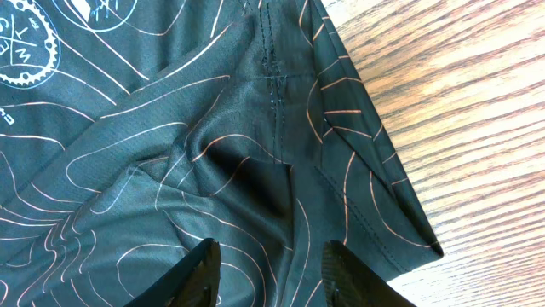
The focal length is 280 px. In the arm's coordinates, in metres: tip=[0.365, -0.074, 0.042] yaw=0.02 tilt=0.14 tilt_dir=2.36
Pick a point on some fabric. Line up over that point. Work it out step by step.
Fabric: pixel (192, 129)
Where the gripper would land: (278, 193)
Error right in the picture ≈ -0.043 m
Error up in the picture ≈ 0.030 m
Picture right, in the arm's axes = (cos(yaw), sin(yaw)) = (cos(0.02), sin(0.02)) = (1.000, 0.020)
Picture up, in the arm's axes = (-sin(yaw), cos(yaw)) = (-0.020, 1.000)
Move = error right · picture right + error up · picture up = -0.043 · (1.000, 0.020) + 0.030 · (-0.020, 1.000) = (-0.044, 0.029) m
New position = tip + move = (0.365, -0.074) + (-0.044, 0.029) = (0.321, -0.045) m
Distance to move = √((-0.044)² + 0.029²) = 0.053 m
Lined up to begin with (within 0.02 m)? 0.053 ≥ 0.02, so no
